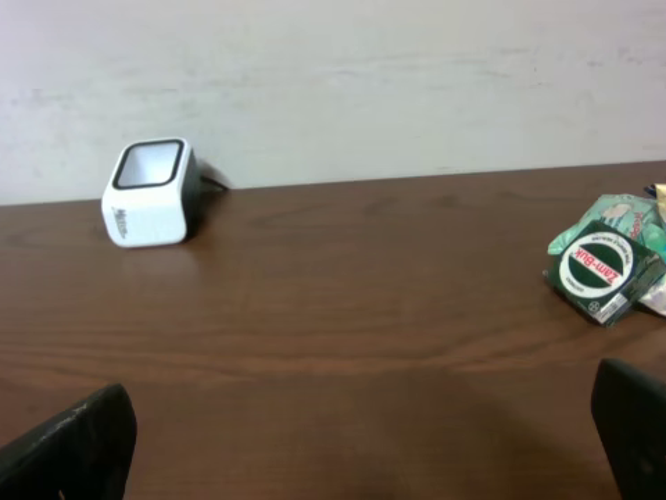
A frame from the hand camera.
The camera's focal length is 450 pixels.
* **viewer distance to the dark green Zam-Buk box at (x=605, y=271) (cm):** 34
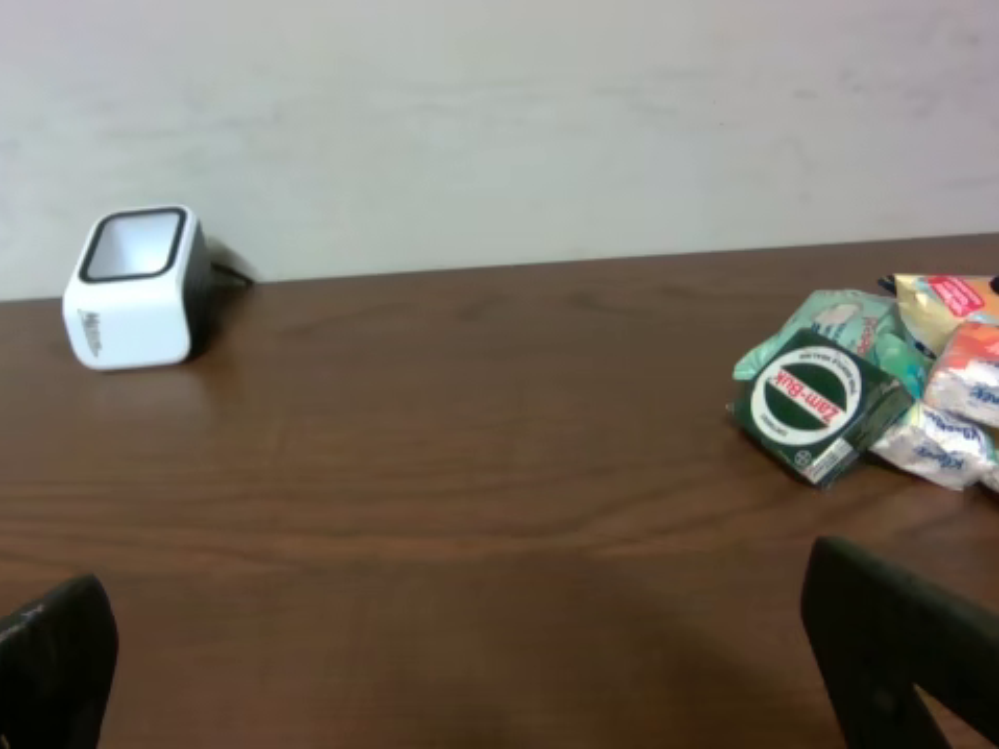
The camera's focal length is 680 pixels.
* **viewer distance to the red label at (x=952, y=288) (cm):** 38
